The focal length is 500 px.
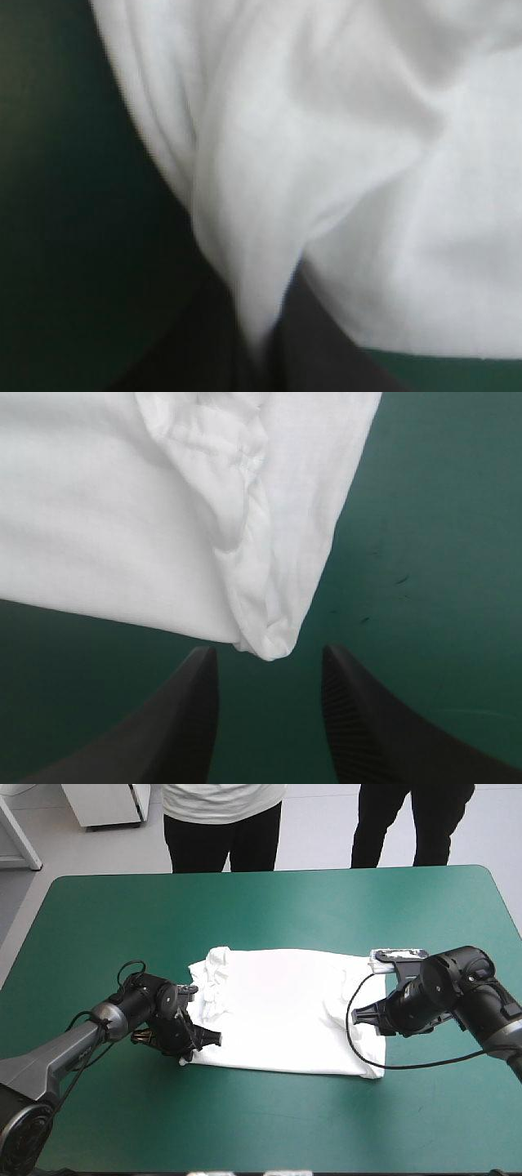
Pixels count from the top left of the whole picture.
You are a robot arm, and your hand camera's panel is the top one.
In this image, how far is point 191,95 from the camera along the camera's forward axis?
0.095 m

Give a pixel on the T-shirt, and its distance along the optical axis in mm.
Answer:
(390, 142), 102 mm

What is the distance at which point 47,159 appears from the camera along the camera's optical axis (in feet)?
0.326

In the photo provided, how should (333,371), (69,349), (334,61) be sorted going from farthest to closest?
(69,349) > (334,61) > (333,371)

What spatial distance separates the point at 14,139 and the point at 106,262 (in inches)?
1.29

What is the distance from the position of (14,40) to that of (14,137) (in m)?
0.019

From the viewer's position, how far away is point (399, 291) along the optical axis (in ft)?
0.374

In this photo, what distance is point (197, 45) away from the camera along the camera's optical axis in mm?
92

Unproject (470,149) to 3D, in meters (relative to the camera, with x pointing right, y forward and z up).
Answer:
(0.044, 0.108, 0.010)

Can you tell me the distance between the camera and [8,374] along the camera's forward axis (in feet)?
0.402

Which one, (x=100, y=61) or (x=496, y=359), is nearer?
(x=100, y=61)

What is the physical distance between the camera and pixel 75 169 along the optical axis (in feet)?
0.332

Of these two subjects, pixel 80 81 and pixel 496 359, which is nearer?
pixel 80 81

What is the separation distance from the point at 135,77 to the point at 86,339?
0.211 ft

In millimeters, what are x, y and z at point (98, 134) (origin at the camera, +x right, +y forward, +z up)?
(-32, 99, 12)

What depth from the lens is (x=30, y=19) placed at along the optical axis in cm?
8.8

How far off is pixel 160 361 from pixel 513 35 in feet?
0.286

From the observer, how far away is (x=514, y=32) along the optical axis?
98 mm
